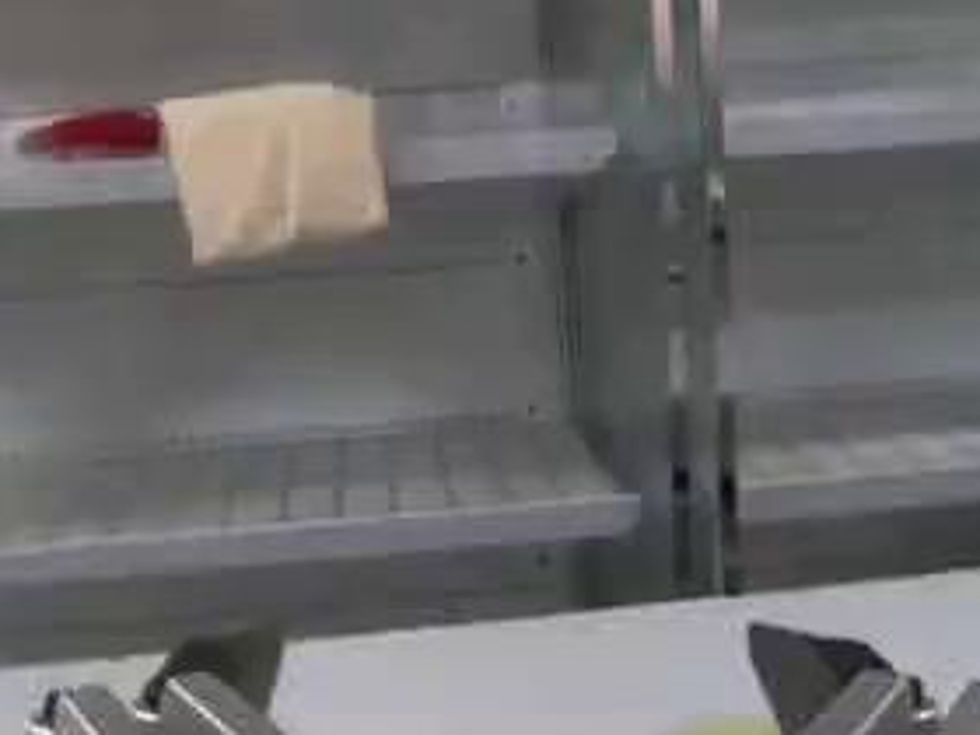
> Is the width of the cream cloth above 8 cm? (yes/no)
yes
